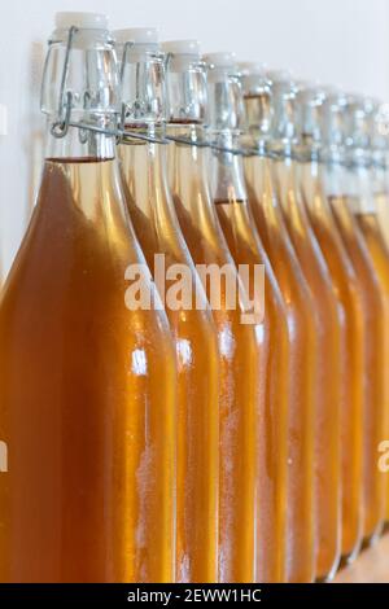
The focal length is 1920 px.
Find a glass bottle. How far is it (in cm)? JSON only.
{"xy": [183, 316], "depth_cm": 101.1}
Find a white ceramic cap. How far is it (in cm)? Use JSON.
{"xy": [81, 21], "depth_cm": 93.8}
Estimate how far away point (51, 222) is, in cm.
94.9
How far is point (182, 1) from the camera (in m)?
1.19
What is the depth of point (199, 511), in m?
1.02
